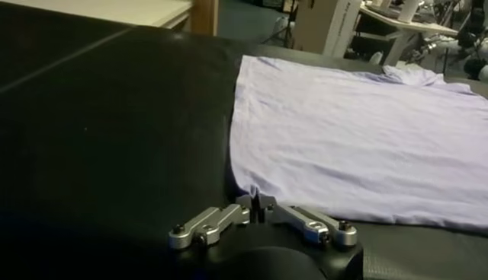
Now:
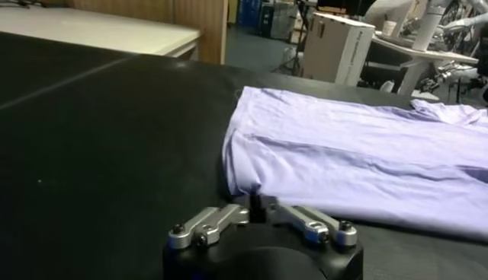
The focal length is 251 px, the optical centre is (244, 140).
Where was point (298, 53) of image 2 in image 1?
[290, 23]
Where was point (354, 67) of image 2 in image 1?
[341, 38]
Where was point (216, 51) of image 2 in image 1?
[209, 22]
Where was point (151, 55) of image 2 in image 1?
[148, 27]
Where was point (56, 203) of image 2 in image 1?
[100, 144]
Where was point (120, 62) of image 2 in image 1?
[122, 33]
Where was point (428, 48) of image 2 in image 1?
[413, 19]
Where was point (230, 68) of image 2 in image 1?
[223, 39]
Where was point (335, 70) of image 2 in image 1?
[323, 41]
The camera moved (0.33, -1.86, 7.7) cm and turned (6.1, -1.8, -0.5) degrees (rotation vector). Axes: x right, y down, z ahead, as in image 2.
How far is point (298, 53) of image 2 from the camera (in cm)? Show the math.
Match in image 1: (290, 23)
Lens distortion: small
With the camera's turn undone = (290, 23) rotated by (-6.1, 1.8, 0.5) degrees = (297, 54)
Shift in x = 297 - 298 = -1 px, too small to triangulate
Depth by eye ~ 366.2 cm
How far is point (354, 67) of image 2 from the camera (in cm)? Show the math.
Match in image 1: (341, 38)
Lens distortion: small
With the camera's turn undone = (341, 38) rotated by (-6.1, 1.8, 0.5) degrees = (347, 68)
Shift in x = 347 - 354 = -7 px, too small to triangulate
Depth by eye ~ 116.2 cm
